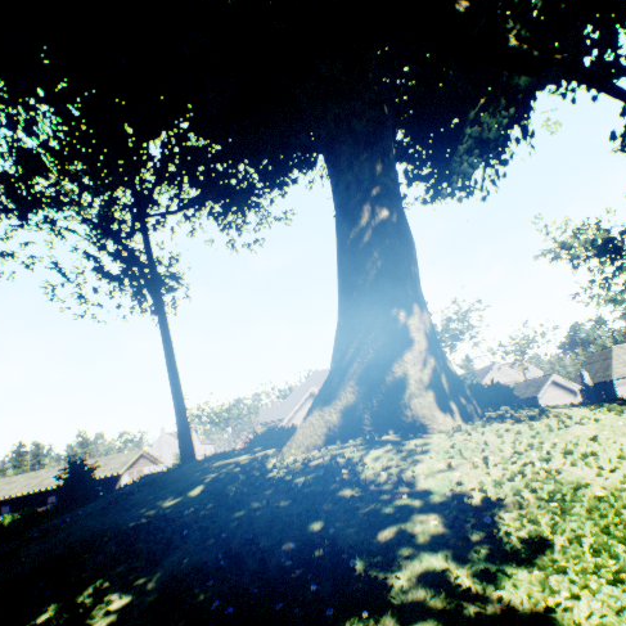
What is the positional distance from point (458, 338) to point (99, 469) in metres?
56.5

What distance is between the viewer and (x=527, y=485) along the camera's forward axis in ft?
16.3

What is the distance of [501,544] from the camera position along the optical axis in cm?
422

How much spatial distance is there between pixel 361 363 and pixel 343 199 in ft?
12.8

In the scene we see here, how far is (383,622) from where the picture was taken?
12.2ft

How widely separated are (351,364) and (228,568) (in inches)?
184

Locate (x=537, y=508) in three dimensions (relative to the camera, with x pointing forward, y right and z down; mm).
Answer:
(4600, 2671, 2320)

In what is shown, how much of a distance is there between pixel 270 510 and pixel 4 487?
55.5 metres

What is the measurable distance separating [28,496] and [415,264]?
53061mm

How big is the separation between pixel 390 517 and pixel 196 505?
4507 millimetres

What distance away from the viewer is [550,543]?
4052mm

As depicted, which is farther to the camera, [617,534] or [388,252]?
[388,252]

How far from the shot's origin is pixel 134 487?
1255cm

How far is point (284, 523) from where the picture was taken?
591 cm

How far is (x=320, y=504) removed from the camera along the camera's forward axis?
608 centimetres

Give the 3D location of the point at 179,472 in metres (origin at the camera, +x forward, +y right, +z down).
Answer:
(11.74, -3.82, 4.61)

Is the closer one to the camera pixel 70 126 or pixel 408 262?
pixel 408 262

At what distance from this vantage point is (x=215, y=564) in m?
5.70

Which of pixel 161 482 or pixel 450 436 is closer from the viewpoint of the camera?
pixel 450 436

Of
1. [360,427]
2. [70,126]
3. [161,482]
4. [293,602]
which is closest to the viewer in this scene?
[293,602]

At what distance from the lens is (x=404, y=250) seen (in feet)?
30.9

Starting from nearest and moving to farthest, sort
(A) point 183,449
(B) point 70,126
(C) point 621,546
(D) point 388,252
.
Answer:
1. (C) point 621,546
2. (D) point 388,252
3. (B) point 70,126
4. (A) point 183,449

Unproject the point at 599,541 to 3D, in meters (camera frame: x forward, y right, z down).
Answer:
(3.68, 2.76, 2.20)
